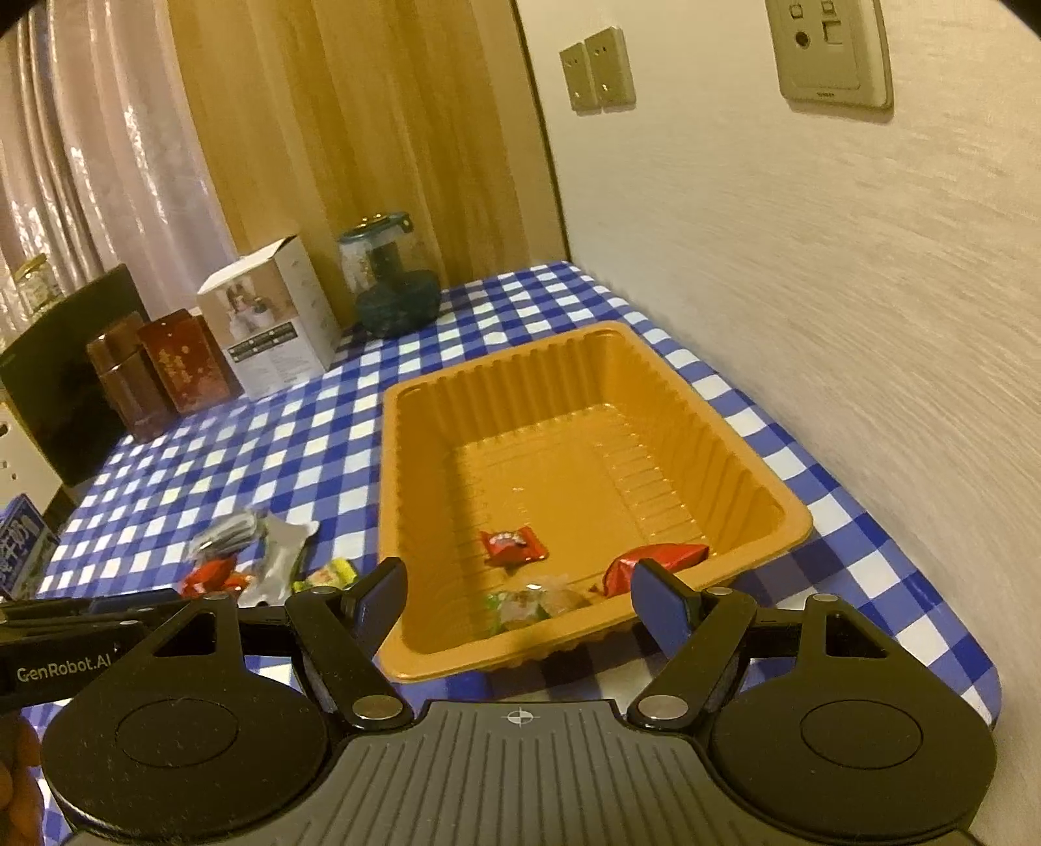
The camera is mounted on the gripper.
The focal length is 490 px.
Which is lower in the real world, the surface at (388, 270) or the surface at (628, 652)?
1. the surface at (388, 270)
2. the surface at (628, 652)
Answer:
2. the surface at (628, 652)
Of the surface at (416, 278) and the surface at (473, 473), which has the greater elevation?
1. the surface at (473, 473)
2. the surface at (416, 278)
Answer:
2. the surface at (416, 278)
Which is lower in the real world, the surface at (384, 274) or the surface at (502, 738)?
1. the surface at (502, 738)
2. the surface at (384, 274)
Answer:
2. the surface at (384, 274)
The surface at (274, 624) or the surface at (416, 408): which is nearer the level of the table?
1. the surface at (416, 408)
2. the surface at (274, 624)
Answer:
1. the surface at (416, 408)
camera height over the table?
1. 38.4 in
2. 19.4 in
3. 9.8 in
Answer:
3. 9.8 in
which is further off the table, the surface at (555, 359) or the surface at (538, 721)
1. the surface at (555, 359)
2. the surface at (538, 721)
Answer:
2. the surface at (538, 721)
